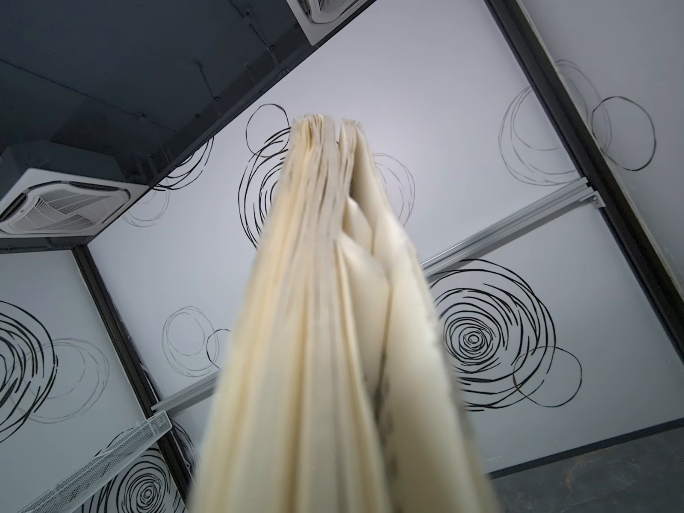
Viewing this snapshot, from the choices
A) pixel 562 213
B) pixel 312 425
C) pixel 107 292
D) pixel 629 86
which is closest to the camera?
pixel 312 425

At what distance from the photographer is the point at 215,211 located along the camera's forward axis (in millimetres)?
750

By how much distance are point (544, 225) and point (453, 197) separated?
0.580 ft

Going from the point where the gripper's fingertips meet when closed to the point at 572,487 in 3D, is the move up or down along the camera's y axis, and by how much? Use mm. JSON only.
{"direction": "down", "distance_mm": 321}

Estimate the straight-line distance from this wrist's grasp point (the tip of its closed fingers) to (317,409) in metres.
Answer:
0.037

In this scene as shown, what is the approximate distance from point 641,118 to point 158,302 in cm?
109.1

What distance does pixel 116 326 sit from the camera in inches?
33.20

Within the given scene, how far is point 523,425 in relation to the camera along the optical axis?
61.7cm

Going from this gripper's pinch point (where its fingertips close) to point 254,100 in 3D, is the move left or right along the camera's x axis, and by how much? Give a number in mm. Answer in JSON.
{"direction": "left", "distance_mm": 212}

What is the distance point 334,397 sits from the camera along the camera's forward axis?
64 mm

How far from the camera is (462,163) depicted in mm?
603

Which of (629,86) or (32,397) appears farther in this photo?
(32,397)

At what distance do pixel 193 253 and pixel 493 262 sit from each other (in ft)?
2.460

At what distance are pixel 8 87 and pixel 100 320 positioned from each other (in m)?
2.598

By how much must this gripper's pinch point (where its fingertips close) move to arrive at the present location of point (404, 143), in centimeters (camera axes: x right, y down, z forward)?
(13.9, -27.8, 53.1)

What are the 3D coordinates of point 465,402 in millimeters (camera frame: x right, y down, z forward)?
(272, 303, 650)

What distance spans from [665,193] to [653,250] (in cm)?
12.0

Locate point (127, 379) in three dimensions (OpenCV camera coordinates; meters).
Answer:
(-0.642, 0.345, 0.830)

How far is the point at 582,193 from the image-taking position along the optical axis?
0.538 metres

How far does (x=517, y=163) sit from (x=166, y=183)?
861 mm

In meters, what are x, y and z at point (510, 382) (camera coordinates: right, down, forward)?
(0.354, 0.248, 0.622)

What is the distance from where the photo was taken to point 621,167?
500 mm

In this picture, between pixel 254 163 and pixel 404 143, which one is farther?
pixel 254 163

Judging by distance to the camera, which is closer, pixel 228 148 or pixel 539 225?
pixel 539 225

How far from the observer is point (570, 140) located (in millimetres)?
542

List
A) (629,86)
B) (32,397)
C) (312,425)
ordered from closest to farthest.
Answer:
1. (312,425)
2. (629,86)
3. (32,397)

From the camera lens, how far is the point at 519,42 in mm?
549
